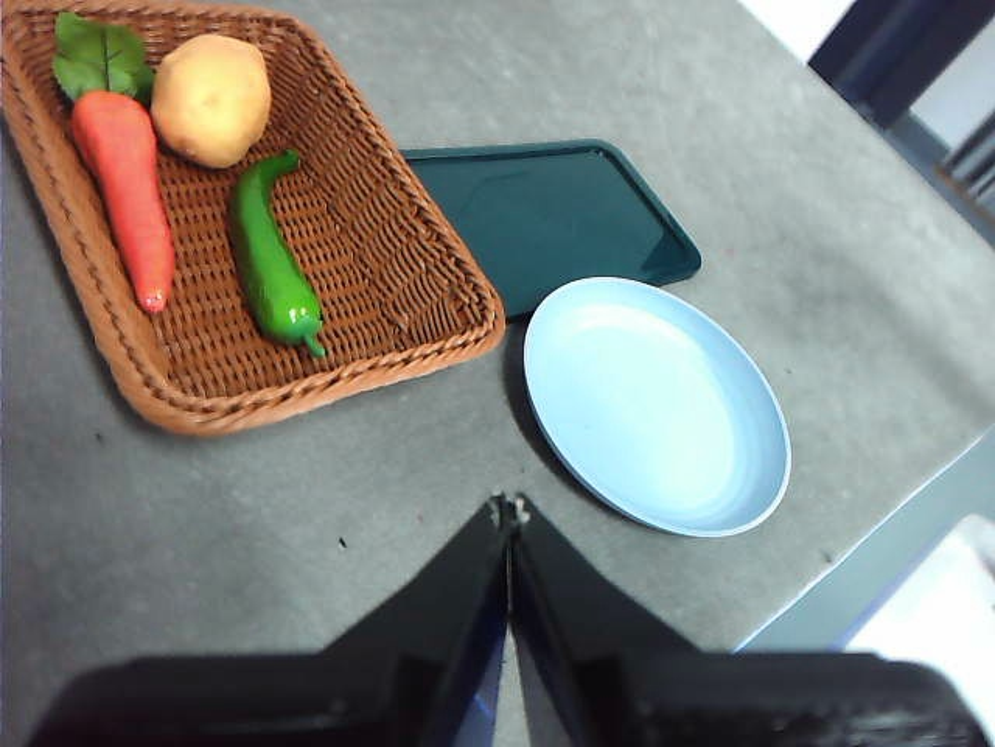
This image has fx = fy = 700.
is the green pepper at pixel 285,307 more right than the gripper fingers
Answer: No.
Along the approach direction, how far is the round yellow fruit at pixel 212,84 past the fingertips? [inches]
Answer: To be level with the round yellow fruit at pixel 212,84, the gripper must still advance 12.6 inches.
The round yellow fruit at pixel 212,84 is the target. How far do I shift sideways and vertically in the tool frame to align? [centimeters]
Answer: The alignment correction needed for the round yellow fruit at pixel 212,84 in the gripper frame is 16.8 centimeters to the left and 8.5 centimeters up.
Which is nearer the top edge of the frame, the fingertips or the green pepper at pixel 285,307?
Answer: The green pepper at pixel 285,307 is nearer the top of the frame than the fingertips.
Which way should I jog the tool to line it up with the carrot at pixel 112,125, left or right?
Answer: The lateral correction needed for the carrot at pixel 112,125 is to the left.
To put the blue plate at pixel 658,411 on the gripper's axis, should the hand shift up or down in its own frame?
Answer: In the end effector's frame, the vertical direction toward the blue plate at pixel 658,411 is down.
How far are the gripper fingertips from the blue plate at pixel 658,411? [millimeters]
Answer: The blue plate at pixel 658,411 lies roughly 371 millimeters from the fingertips.
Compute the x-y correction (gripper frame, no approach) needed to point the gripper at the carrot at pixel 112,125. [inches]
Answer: The in-plane displacement from the gripper axis to the carrot at pixel 112,125 amounts to 8.4 inches to the left and 2.5 inches up.
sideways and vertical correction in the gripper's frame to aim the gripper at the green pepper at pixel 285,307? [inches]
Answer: To center the green pepper at pixel 285,307 on the tool axis, the gripper moves 4.6 inches to the left and 0.9 inches down.
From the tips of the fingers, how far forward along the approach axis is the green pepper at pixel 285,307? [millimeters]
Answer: Projected onto the approach axis, the distance from the fingertips to the green pepper at pixel 285,307 comes to 239 millimeters.
